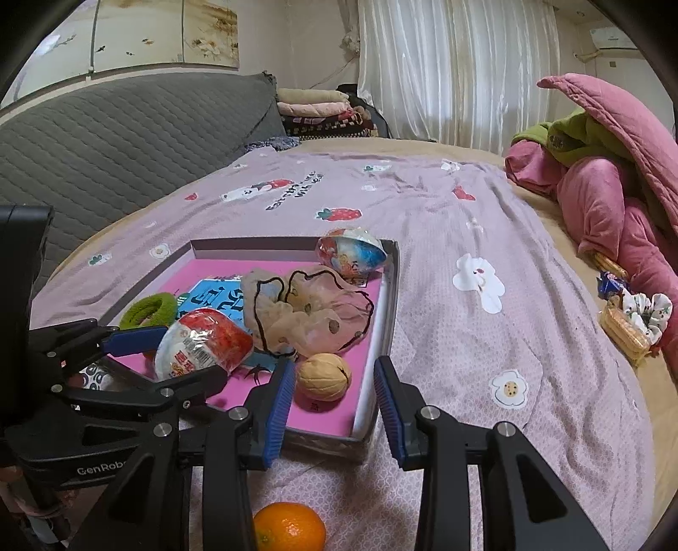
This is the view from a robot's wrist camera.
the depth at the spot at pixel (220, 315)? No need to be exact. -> 0.18 m
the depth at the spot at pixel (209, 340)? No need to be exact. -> 0.16 m
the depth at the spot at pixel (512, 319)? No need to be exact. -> 0.21 m
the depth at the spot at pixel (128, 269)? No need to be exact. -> 0.33 m
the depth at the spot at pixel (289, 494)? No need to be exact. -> 0.12 m
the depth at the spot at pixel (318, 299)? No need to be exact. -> 0.20 m
